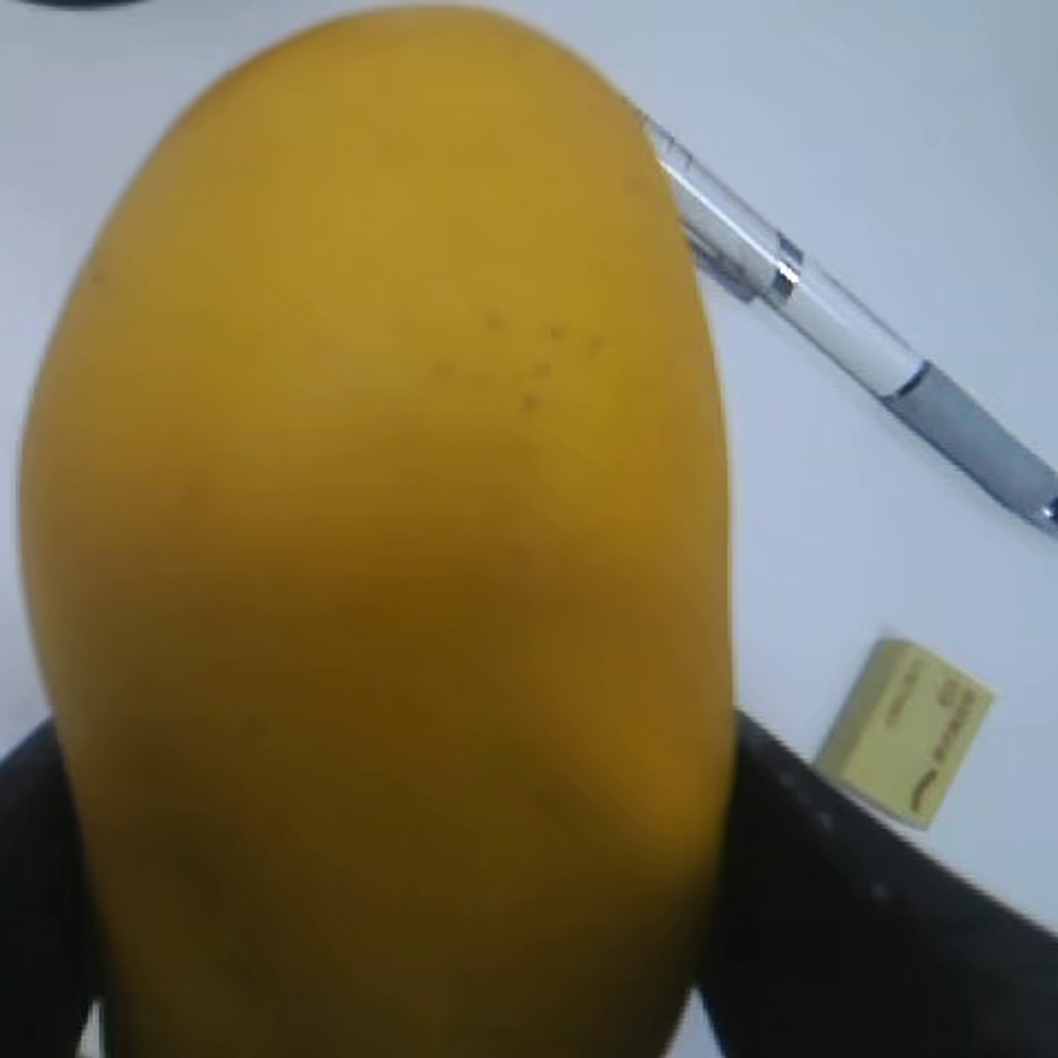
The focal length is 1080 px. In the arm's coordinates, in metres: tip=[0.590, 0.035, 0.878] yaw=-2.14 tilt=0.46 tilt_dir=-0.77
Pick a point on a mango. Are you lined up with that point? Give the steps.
Mango: at (384, 571)
Where the gripper would land: (399, 808)
Offset right in the picture ≈ -0.007 m
Offset up in the picture ≈ 0.026 m
Picture right, in the arm's axes = (cos(yaw), sin(yaw)) = (cos(-2.14), sin(-2.14)) = (-0.539, -0.842)
Picture up, in the arm's axes = (-sin(yaw), cos(yaw)) = (0.842, -0.539)
Move = offset right * picture right + offset up * picture up = -0.007 * (-0.539, -0.842) + 0.026 * (0.842, -0.539) = (0.026, -0.008) m
Goal = tip + move = (0.590, 0.035) + (0.026, -0.008) = (0.616, 0.027) m
Distance to move = sqrt(0.026^2 + (-0.008)^2) = 0.027 m
Lined up (within 0.02 m)? 0.027 >= 0.02, so no
